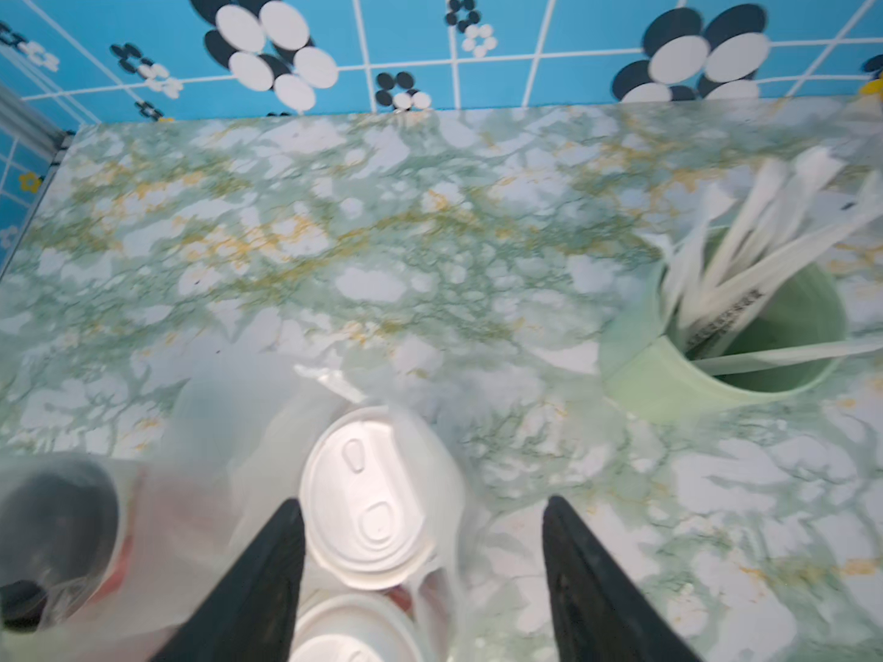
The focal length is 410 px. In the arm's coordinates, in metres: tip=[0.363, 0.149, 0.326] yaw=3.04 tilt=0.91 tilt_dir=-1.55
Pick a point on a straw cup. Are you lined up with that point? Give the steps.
Straw cup: pixel (644, 375)
Going straight down, the gripper lands at: (463, 503)
Gap right in the picture ≈ 0.140 m
Gap up in the picture ≈ 0.083 m
Picture right, in the arm's axes = (cos(yaw), sin(yaw)) = (cos(3.04), sin(3.04)) = (-0.995, 0.101)
Picture up, in the arm's axes = (-sin(yaw), cos(yaw)) = (-0.101, -0.995)
Move = gap right * picture right + gap up * picture up = 0.140 * (-0.995, 0.101) + 0.083 * (-0.101, -0.995) = (-0.148, -0.068) m
Target = tip + move = (0.363, 0.149) + (-0.148, -0.068) = (0.215, 0.081) m
Distance to move = sqrt((-0.148)^2 + (-0.068)^2) = 0.163 m
Lined up (within 0.02 m)? 0.163 >= 0.02, so no
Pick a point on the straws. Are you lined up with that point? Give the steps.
Straws: pixel (752, 228)
Going straight down, the gripper lands at: (463, 503)
Gap right in the picture ≈ 0.193 m
Gap up in the picture ≈ 0.149 m
Picture right, in the arm's axes = (cos(yaw), sin(yaw)) = (cos(3.04), sin(3.04)) = (-0.995, 0.101)
Picture up, in the arm's axes = (-sin(yaw), cos(yaw)) = (-0.101, -0.995)
Move = gap right * picture right + gap up * picture up = 0.193 * (-0.995, 0.101) + 0.149 * (-0.101, -0.995) = (-0.207, -0.129) m
Target = tip + move = (0.363, 0.149) + (-0.207, -0.129) = (0.156, 0.020) m
Distance to move = sqrt((-0.207)^2 + (-0.129)^2) = 0.244 m
Lined up (within 0.02 m)? 0.244 >= 0.02, so no
